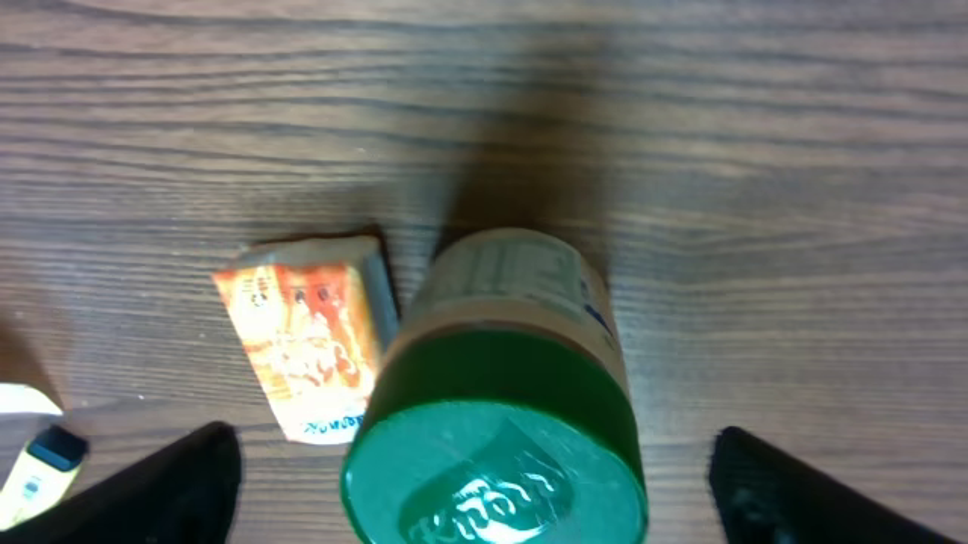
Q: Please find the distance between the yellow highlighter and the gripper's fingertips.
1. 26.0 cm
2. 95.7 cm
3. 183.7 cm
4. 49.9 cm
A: 1. 26.0 cm
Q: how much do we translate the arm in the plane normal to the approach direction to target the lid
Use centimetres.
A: 0.3 cm to the right, 0.2 cm down
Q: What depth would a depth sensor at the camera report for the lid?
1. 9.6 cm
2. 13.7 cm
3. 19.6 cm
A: 1. 9.6 cm
